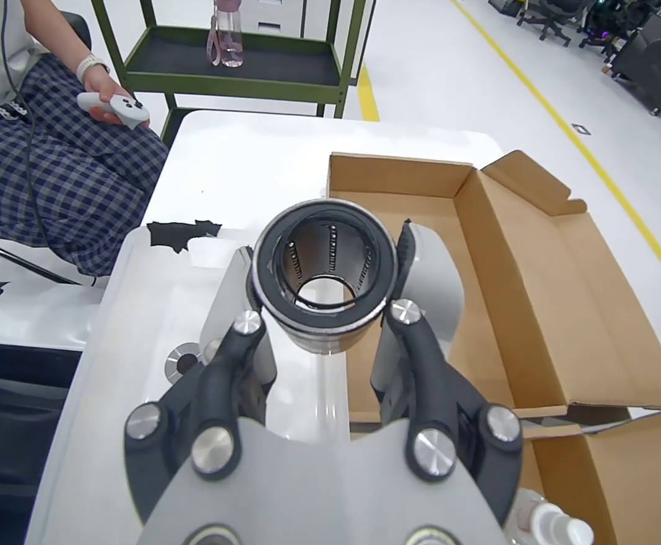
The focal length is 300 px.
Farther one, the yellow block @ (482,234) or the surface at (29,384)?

I can't see the yellow block here.

What is the direct line distance between the surface at (231,114) and the surface at (412,93)?

About 1.75 m

Give a pixel on the green cart, and its distance along the optical axis in m.

(232,85), 0.81 m

